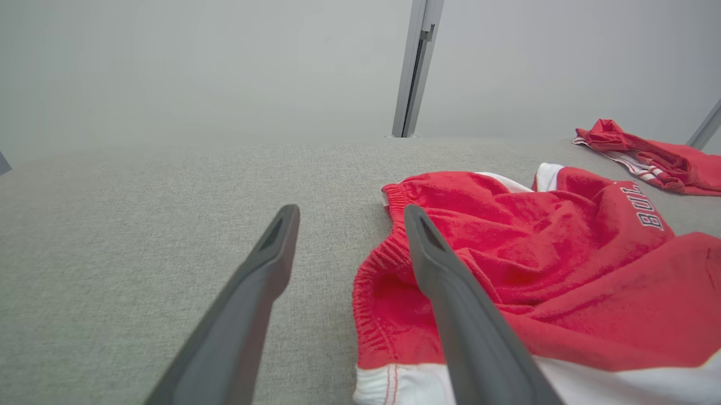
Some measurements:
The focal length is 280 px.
Query: Is pixel (604, 121) at less than 20 cm from the camera?
Result: no
Query: Can you tell how far pixel (317, 146) is from the camera?
Result: approximately 39.6 cm
Query: Would you say the garment @ (535, 264) is behind pixel (285, 193), depth-wise, from the camera's view?
Result: no
Query: camera to pixel (245, 368) distance pls
Result: approximately 6.1 cm
Query: What's the depth to pixel (584, 144)?
Result: approximately 47.7 cm
Query: Please report the distance between the lens and pixel (203, 140).
Result: approximately 68.9 cm
Query: What is the distance between the camera and pixel (574, 148)?
Result: approximately 45.4 cm
